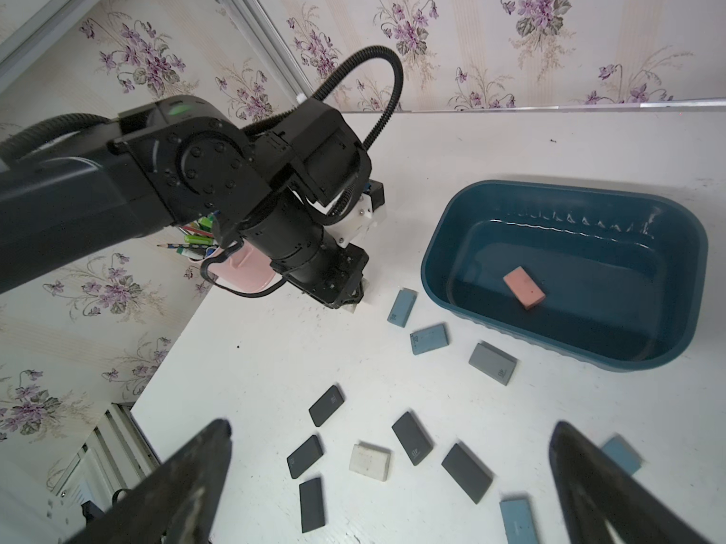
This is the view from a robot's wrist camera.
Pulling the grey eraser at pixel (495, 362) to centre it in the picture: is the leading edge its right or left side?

left

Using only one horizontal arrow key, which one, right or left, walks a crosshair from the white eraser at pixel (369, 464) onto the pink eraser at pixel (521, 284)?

right

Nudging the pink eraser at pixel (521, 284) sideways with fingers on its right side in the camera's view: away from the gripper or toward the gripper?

toward the gripper

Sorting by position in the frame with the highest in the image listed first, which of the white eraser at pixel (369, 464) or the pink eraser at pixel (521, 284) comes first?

the pink eraser

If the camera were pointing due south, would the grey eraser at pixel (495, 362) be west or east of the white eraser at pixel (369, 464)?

west

